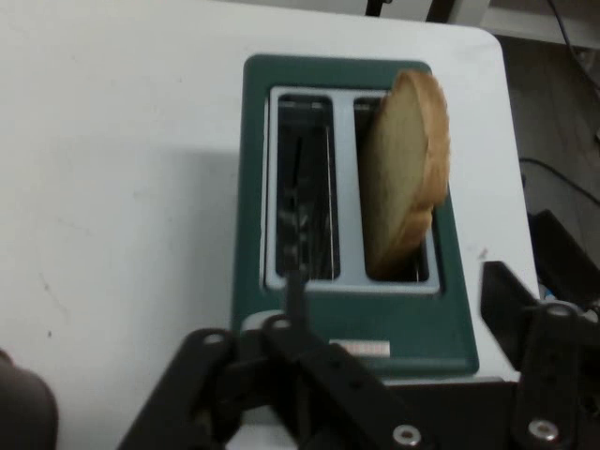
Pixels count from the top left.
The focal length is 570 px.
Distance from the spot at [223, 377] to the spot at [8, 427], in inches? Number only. 10.4
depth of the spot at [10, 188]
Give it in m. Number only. 0.503
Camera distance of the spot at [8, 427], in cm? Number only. 33.2
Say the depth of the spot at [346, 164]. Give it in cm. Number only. 34.2
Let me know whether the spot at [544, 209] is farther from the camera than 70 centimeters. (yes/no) Yes
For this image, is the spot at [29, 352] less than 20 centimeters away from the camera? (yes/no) No
